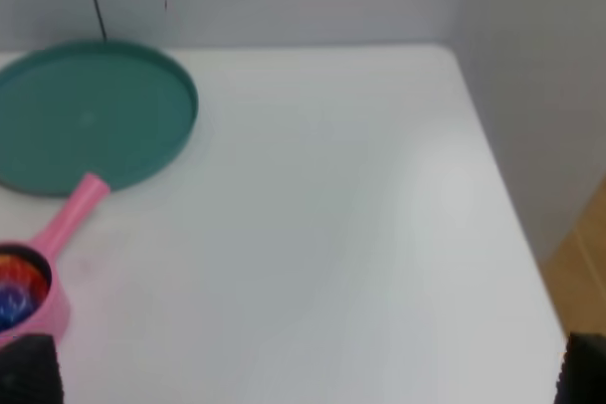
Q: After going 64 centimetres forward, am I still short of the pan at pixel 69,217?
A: nope
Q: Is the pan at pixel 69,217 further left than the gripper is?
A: yep
